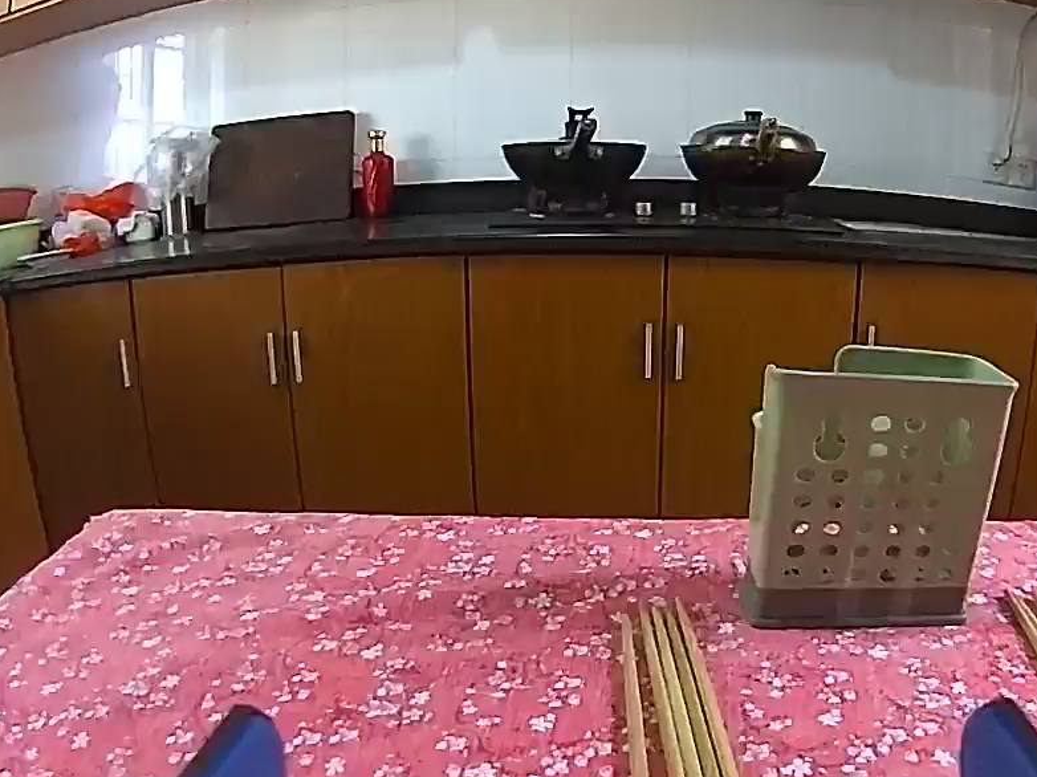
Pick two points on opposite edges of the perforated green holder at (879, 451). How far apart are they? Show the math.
Actual span ≈ 15.5 cm
Opposite edges: (869, 624), (888, 348)
Span in the image = √((888 − 869)² + (624 − 348)²) = 277 px
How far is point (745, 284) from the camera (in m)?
1.51
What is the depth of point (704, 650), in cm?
41.2
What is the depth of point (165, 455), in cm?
160.7
